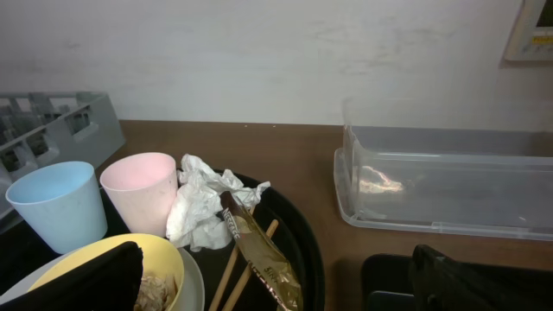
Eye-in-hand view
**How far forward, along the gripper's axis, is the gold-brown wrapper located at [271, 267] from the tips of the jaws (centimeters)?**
Moving straight along its axis, the tool tip reaches the level of the gold-brown wrapper located at [271, 267] after 12.3 centimeters.

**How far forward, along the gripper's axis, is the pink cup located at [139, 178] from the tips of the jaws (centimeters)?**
Moving straight along its axis, the tool tip reaches the level of the pink cup located at [139, 178] after 21.9 centimeters.

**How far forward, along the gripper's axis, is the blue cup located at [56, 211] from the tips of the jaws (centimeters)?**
Moving straight along its axis, the tool tip reaches the level of the blue cup located at [56, 211] after 15.0 centimeters.

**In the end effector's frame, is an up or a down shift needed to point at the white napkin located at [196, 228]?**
In gripper coordinates, the vertical direction toward the white napkin located at [196, 228] is down.

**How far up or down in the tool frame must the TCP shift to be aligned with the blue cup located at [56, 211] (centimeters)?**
The TCP, moving up or down in the gripper's frame to center on the blue cup located at [56, 211], needs to go 9.2 centimeters down.

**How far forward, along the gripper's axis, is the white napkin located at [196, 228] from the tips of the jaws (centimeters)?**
Moving straight along its axis, the tool tip reaches the level of the white napkin located at [196, 228] after 17.8 centimeters.

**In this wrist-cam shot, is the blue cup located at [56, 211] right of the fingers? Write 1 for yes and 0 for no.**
0

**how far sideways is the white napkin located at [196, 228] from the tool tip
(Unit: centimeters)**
Centering the tool tip on the white napkin located at [196, 228] calls for a sideways translation of 8.8 centimeters left.

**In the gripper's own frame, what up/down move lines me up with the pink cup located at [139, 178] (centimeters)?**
For the arm to point straight at the pink cup located at [139, 178], its up/down shift in the gripper's frame is 9.4 centimeters down.

